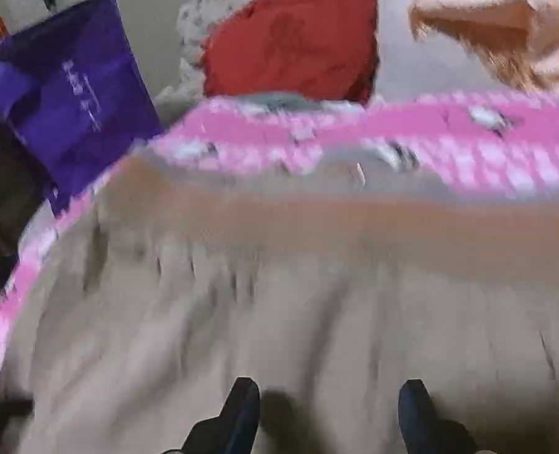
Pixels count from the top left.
Measured from the camera, the peach-coloured fringed towel @ (553, 44) is 36.4 cm away.
The picture puts the pale grey pillow @ (439, 62) at a depth of 50.3 cm.
From the camera's viewpoint, the closer of the purple fabric tote bag @ (76, 94) and the surface at (355, 379) is the surface at (355, 379).
In this photo, of the surface at (15, 142) and the surface at (257, 353), the one closer to the camera is the surface at (257, 353).
The surface at (381, 349) sits 13.3 cm from the camera.
The distance from the peach-coloured fringed towel @ (553, 44) to the purple fabric tote bag @ (76, 94) is 71.1 cm.
The z-distance from the camera to the surface at (507, 21) is 37.9 cm.
The direct distance between the surface at (432, 91) and the surface at (15, 142) works out to 70.4 cm.
